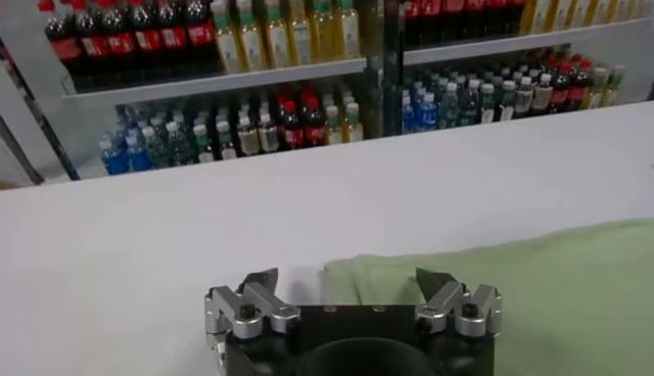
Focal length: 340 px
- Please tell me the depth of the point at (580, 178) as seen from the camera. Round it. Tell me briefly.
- Roughly 0.32 m from the viewpoint.
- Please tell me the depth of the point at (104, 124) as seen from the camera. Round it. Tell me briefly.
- Roughly 1.22 m from the viewpoint.
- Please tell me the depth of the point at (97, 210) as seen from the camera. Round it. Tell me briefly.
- Roughly 0.33 m from the viewpoint.
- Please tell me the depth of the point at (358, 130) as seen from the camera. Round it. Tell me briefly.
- Roughly 1.16 m from the viewpoint.
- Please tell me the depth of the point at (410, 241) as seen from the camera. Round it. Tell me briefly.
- Roughly 0.27 m from the viewpoint.
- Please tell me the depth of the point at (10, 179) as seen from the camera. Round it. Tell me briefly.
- Roughly 1.64 m from the viewpoint.
